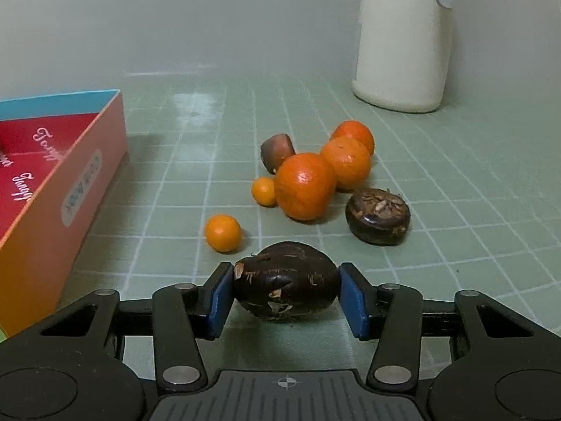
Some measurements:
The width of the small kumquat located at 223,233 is 2.2 cm.
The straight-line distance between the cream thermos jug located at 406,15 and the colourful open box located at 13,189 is 44.4 cm.
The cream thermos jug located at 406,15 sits 37.6 cm from the camera.
